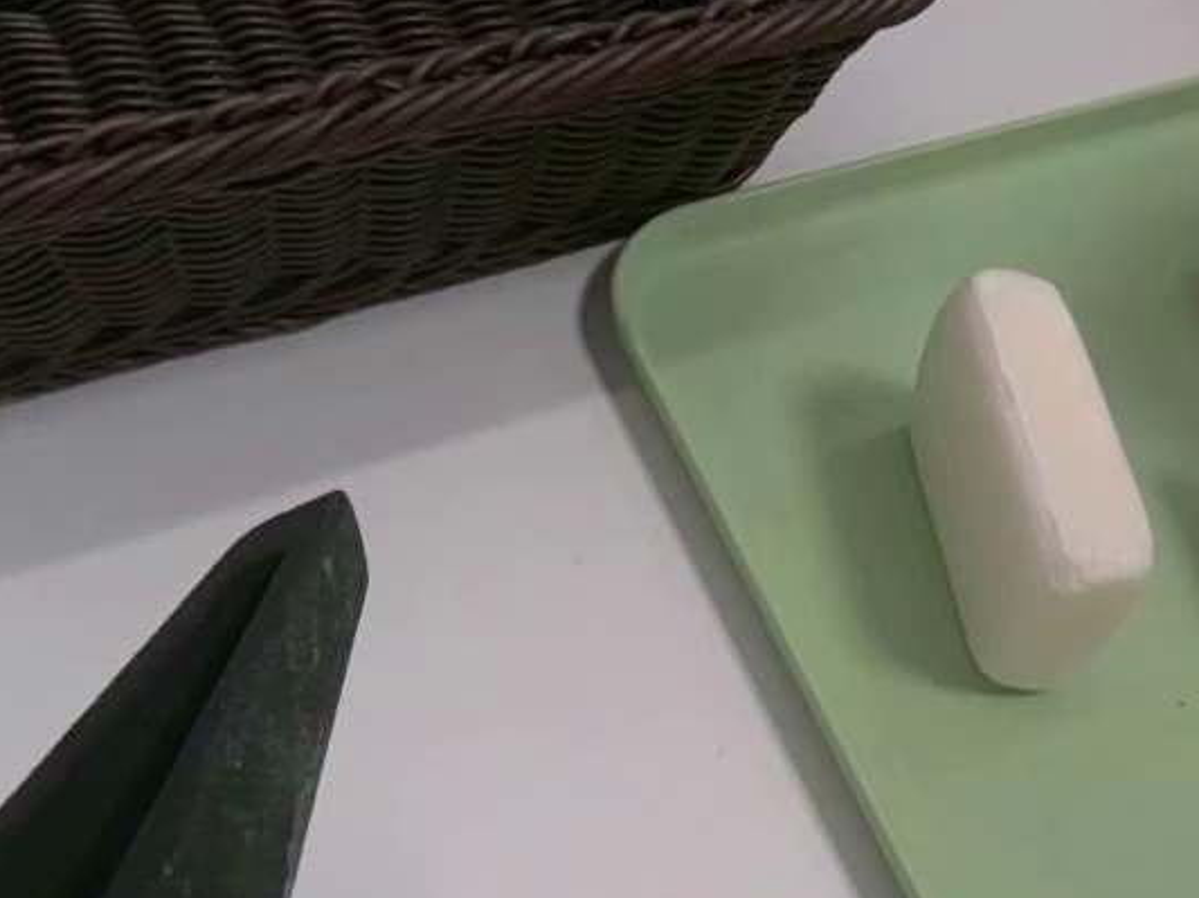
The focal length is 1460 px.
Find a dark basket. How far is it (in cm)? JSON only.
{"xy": [79, 73], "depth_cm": 40.3}
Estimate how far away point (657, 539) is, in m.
0.364
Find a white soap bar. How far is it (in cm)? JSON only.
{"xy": [1020, 451], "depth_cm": 31.5}
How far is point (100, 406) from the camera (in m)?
0.364
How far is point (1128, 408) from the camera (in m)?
0.400
